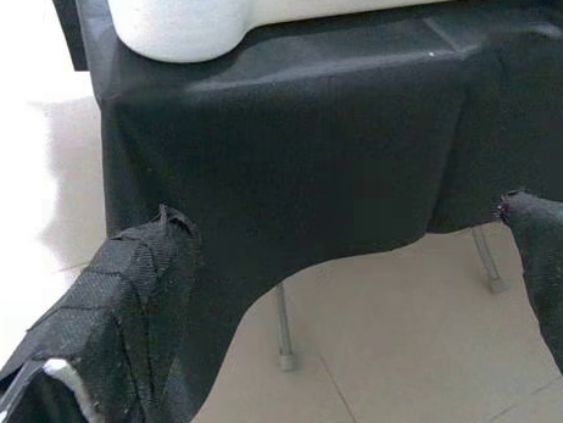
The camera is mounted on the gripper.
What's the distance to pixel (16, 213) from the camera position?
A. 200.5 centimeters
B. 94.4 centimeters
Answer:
B.
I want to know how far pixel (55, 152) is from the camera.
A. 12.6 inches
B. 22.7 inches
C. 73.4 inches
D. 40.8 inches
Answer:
D.
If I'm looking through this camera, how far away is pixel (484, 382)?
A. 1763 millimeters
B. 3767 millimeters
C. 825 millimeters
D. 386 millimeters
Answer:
C.
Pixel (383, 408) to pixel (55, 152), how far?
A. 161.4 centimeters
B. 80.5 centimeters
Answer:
B.
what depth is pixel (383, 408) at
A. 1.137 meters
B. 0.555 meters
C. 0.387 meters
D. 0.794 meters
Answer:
D.
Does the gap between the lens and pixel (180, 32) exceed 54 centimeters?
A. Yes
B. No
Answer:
B.
